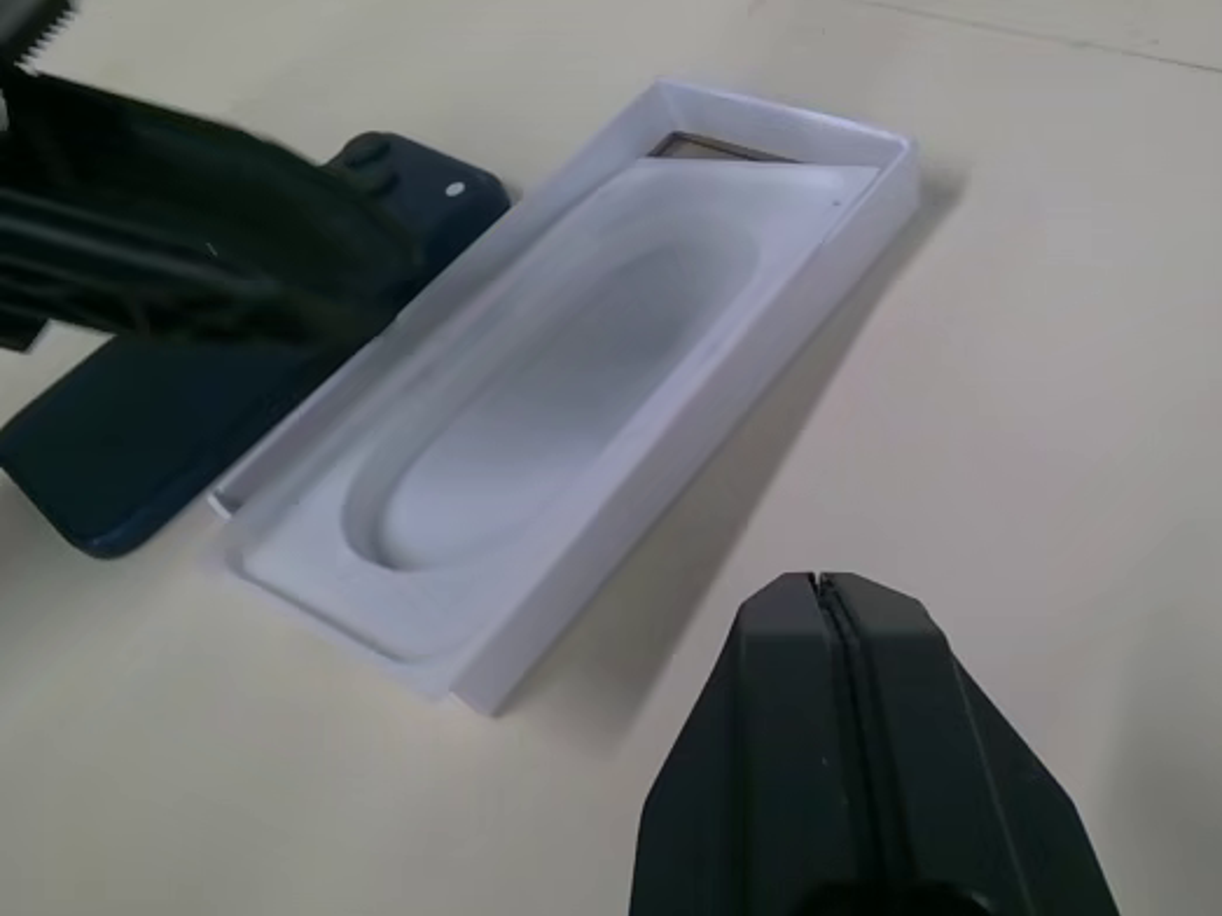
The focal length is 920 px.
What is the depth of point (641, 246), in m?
0.25
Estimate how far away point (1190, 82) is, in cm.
23.7
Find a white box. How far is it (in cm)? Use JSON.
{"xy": [459, 489], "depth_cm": 22.2}
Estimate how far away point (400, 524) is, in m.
0.22
